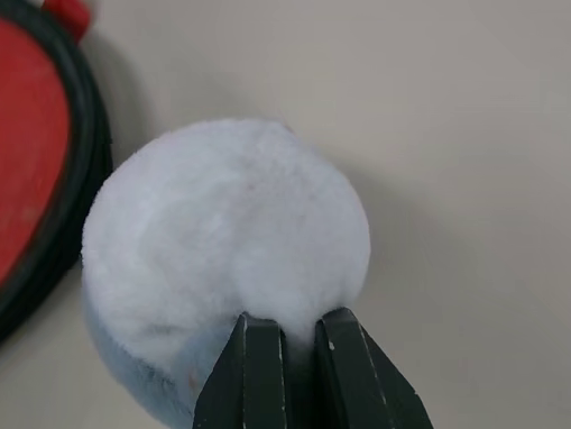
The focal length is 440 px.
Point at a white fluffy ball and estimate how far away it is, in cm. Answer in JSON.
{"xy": [220, 225], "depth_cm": 9.0}
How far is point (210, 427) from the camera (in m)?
0.063
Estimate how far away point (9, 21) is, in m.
0.189
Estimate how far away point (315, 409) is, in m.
0.078
